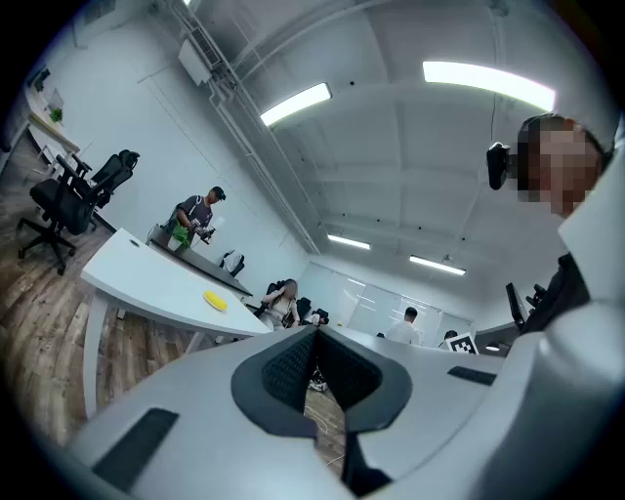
Measured from the camera, pixel (236,177) is 2.97 meters away.
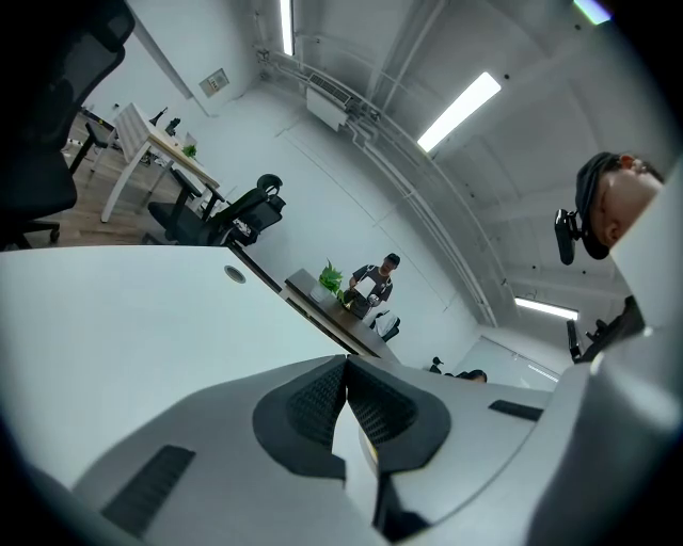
Measured from the camera, pixel (431,351) is 3.38 meters away.
